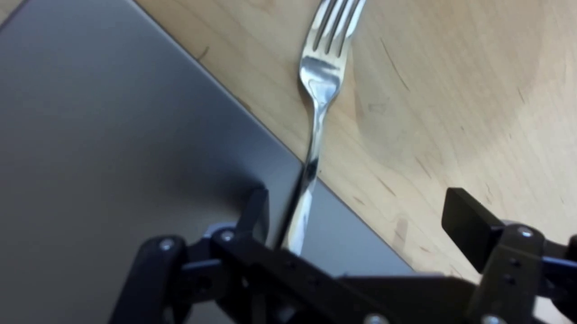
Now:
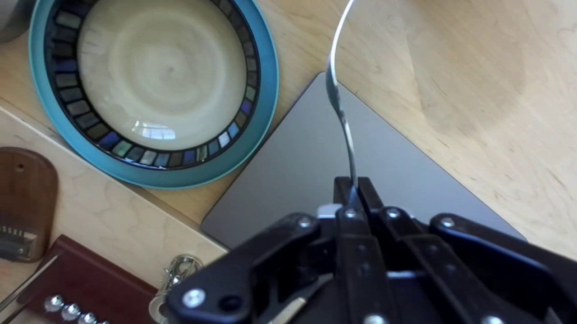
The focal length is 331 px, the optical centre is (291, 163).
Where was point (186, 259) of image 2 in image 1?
out of view
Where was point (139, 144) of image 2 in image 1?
out of view
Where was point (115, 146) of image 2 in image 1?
out of view
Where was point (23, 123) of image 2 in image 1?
out of view
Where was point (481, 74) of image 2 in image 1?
[473, 52]
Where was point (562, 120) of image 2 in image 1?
[563, 154]
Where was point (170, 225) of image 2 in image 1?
out of view
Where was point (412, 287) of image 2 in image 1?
on the gripper
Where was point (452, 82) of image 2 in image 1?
[422, 62]
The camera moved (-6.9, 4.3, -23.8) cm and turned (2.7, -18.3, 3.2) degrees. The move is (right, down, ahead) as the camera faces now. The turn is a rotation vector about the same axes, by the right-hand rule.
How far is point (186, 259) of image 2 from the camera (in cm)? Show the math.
In image 1: out of view, so can't triangulate
Depth ≈ 43.0 cm
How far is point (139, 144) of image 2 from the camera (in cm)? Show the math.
In image 1: out of view, so can't triangulate
Depth ≈ 35.6 cm
